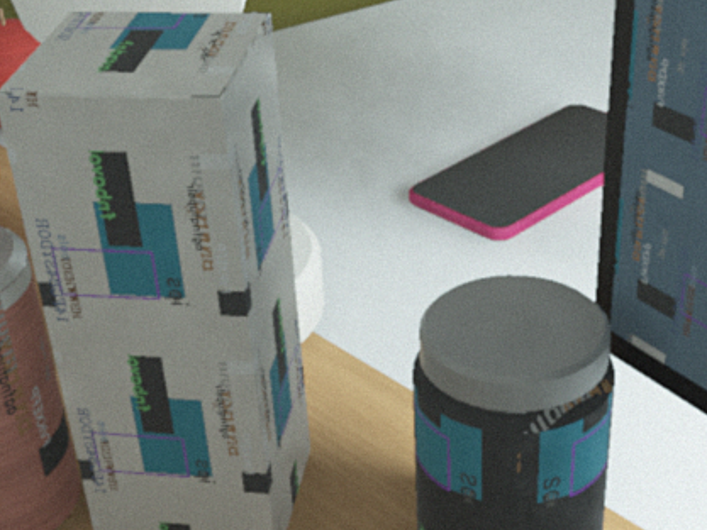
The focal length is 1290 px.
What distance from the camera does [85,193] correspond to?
0.42m

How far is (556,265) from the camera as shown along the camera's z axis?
67.1cm

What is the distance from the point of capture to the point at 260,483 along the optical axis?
1.547 ft

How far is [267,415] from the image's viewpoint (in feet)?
1.53

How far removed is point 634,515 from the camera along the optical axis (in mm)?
510

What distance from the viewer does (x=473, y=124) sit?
0.81m

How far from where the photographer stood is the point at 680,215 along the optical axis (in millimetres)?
417

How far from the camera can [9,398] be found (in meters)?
0.47

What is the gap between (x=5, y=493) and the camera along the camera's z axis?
0.48 meters
